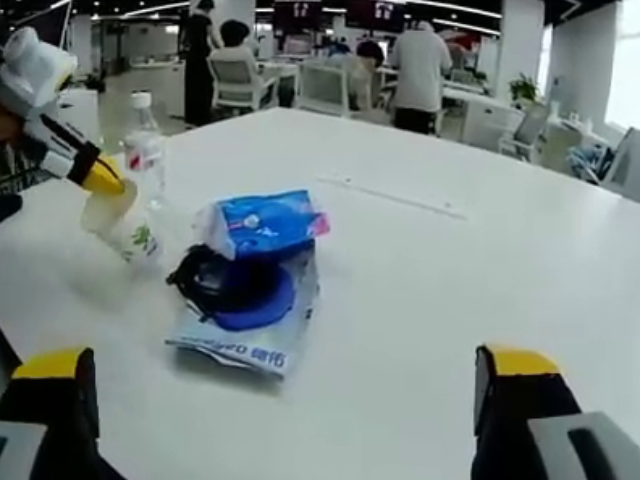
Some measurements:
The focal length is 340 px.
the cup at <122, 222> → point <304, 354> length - 0.215 meters
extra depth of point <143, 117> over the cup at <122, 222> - 0.134 meters
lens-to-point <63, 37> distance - 0.501 meters
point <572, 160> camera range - 2.194 meters
